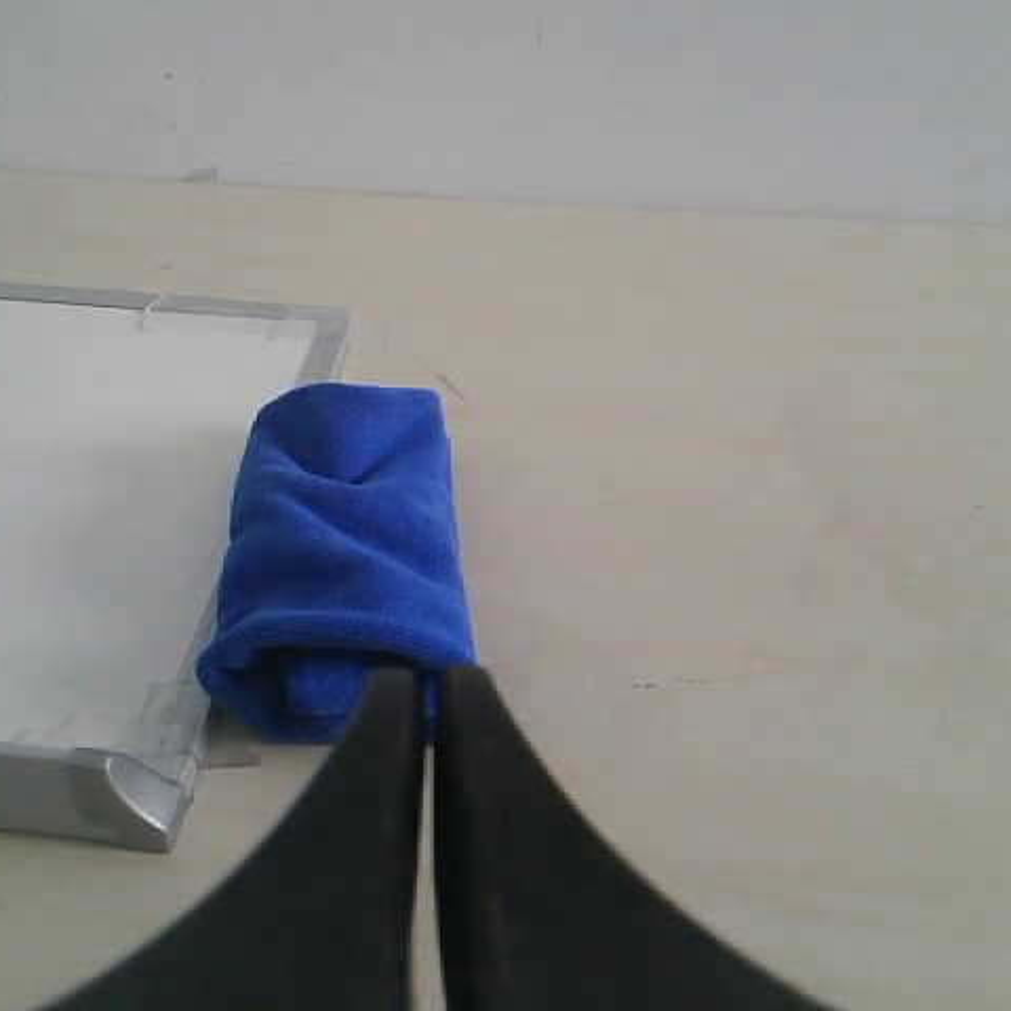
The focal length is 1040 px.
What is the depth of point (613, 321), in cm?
53.6
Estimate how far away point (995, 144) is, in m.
0.604
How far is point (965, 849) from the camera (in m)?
0.294
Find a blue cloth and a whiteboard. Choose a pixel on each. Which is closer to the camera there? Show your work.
Blue cloth: at (342, 569), depth ≈ 30.5 cm
Whiteboard: at (5, 462), depth ≈ 43.2 cm
Depths: 30.5 < 43.2
Closer to the camera: blue cloth
